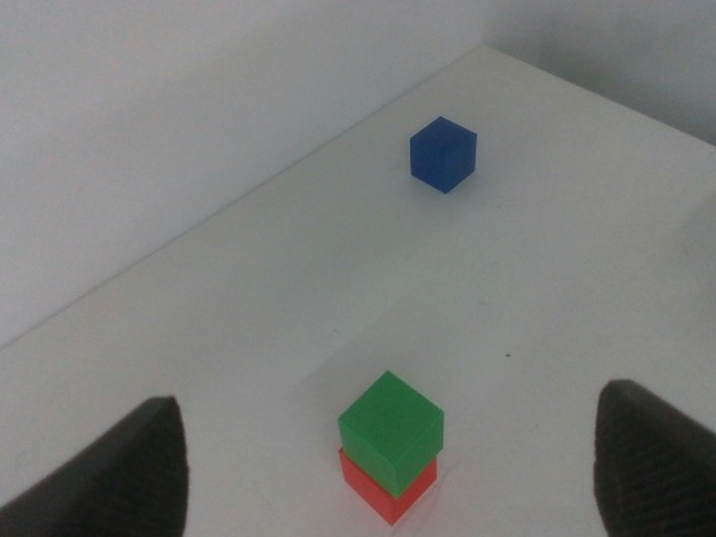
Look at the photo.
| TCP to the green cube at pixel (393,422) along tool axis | 0.258 m. |
